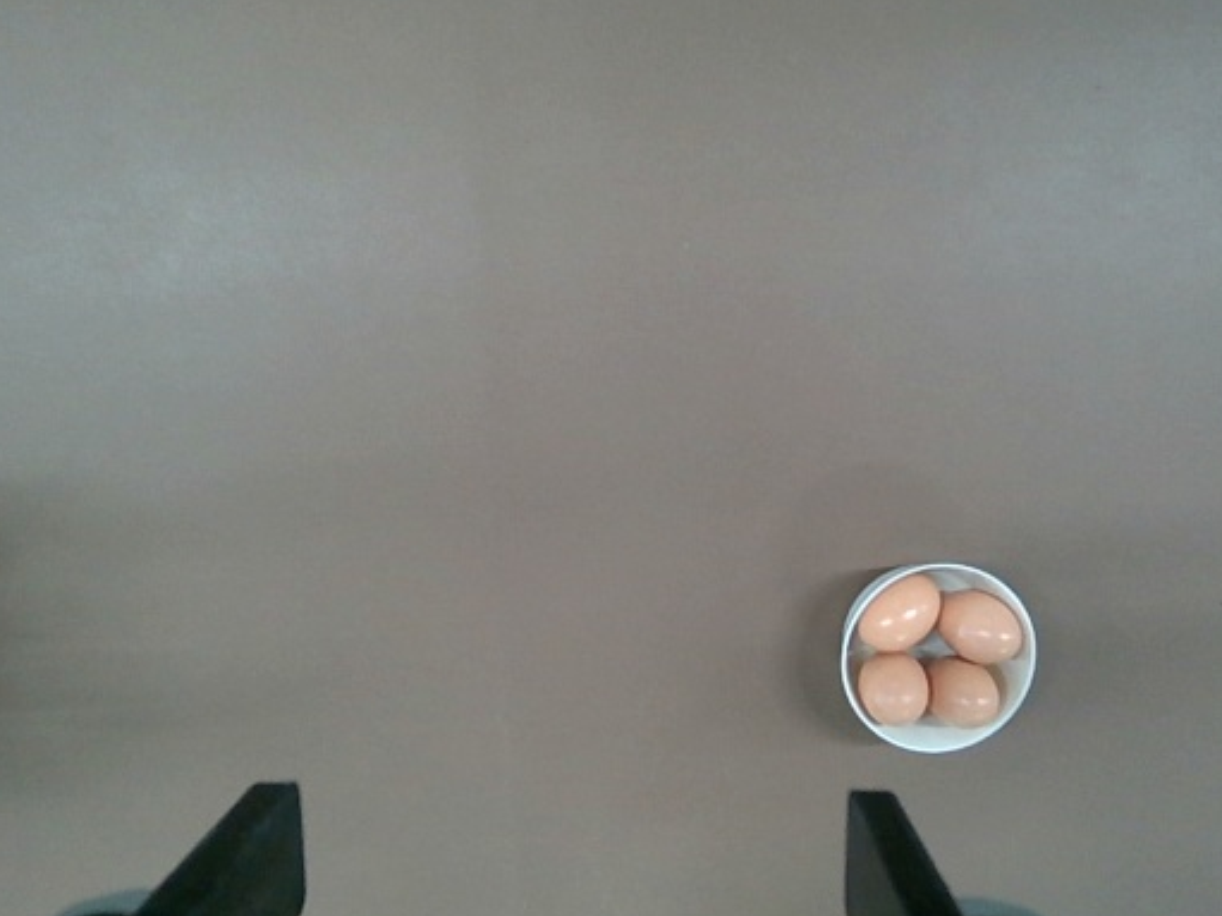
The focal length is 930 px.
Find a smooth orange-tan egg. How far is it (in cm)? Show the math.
Location: (890, 682)
Edge pixels: (894, 654), (894, 725)
Size in the image = 725 - 654 = 71 px
Real size ≈ 4.3 cm
Depth = focal length · real size / size in the image = 930 · 4.3 / 71 = 56.3 cm
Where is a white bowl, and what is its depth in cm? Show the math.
Location: (933, 737)
Edge pixels: (840, 657), (1034, 657)
Size in the image = 1034 - 840 = 194 px
Real size ≈ 12.2 cm
Depth = focal length · real size / size in the image = 930 · 12.2 / 194 = 58.5 cm
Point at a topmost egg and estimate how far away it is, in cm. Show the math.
Location: (902, 613)
Edge pixels: (865, 639), (938, 590)
Size in the image = √((938 - 865)² + (639 - 590)²) = 88 px
Real size ≈ 5.4 cm
Depth = focal length · real size / size in the image = 930 · 5.4 / 88 = 57.1 cm
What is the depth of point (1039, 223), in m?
0.570
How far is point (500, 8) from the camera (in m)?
0.544
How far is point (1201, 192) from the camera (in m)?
0.569
